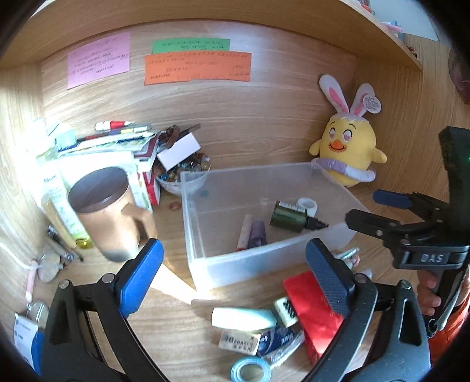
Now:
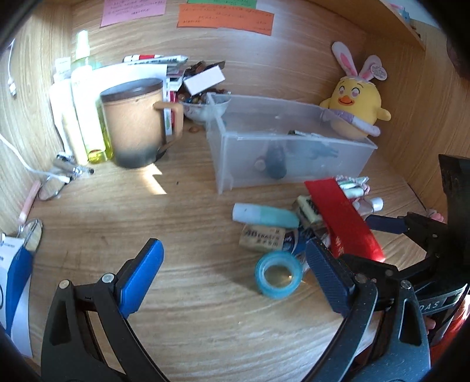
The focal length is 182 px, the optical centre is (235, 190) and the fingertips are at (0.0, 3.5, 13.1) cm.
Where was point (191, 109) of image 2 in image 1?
[169, 186]
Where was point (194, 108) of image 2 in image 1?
[171, 185]
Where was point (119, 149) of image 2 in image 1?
[101, 248]
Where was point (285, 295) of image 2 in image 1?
out of view
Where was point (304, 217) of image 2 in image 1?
[280, 319]
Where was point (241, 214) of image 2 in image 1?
[220, 320]
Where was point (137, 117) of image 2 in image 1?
[109, 225]
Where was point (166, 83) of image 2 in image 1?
[135, 167]
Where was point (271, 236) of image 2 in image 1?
[246, 342]
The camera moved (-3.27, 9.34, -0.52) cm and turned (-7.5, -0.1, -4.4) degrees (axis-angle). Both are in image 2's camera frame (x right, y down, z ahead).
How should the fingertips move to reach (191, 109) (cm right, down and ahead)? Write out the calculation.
Same point in image 1: (169, 186)
Lens distortion: too large to triangulate
Depth ≈ 30.2 cm
Right of the camera ≈ -8.0 cm
Down from the camera ≈ -14.8 cm
Offset = (right, down, depth) − fingertips = (-8.0, -14.8, 30.2) − (0.0, 3.5, 13.1) = (-8.0, -18.3, 17.1) cm
Between the fingers? no
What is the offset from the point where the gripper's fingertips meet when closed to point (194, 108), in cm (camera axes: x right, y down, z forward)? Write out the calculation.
Same point in image 1: (171, 185)
Lens distortion: too large to triangulate
Depth ≈ 29.8 cm
Right of the camera ≈ -7.4 cm
Down from the camera ≈ -14.9 cm
Offset = (right, down, depth) − fingertips = (-7.4, -14.9, 29.8) − (0.0, 3.5, 13.1) = (-7.4, -18.4, 16.7) cm
Between the fingers? no
